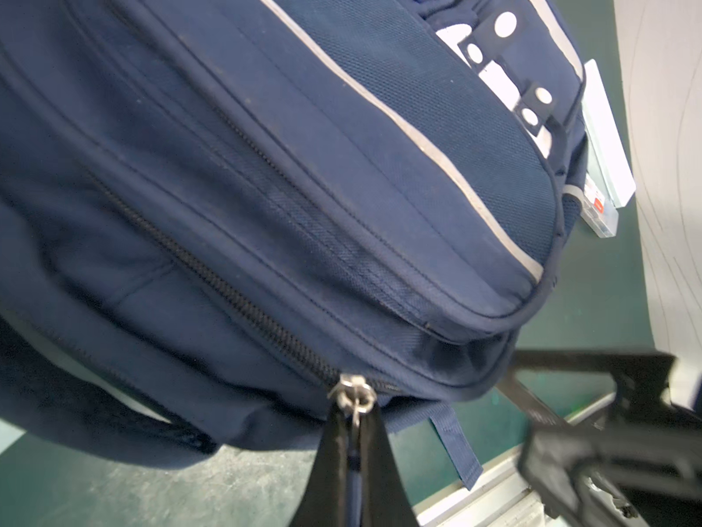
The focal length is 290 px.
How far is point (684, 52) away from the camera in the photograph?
46.8 cm

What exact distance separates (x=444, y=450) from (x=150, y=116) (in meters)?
0.311

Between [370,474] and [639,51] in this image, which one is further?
[639,51]

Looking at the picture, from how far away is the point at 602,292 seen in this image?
0.432 metres

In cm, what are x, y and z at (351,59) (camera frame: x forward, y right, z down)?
(11.9, 0.0, -7.8)

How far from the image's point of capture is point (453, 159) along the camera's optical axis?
0.425 feet

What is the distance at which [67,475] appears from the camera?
151 millimetres

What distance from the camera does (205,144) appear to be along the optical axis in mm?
86

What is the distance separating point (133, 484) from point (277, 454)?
0.081 metres

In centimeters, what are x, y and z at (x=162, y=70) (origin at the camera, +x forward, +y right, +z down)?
(8.3, -5.4, -5.2)

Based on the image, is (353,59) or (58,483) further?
(58,483)

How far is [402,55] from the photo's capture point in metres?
0.135

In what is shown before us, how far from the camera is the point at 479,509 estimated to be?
11.40 inches

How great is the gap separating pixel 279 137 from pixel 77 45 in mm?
63

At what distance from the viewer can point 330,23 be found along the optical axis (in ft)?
0.394

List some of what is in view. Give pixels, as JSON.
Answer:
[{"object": "zip", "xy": [353, 396]}]

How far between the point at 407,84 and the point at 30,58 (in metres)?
0.127

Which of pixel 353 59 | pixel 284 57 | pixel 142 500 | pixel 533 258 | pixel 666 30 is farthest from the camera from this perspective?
pixel 666 30
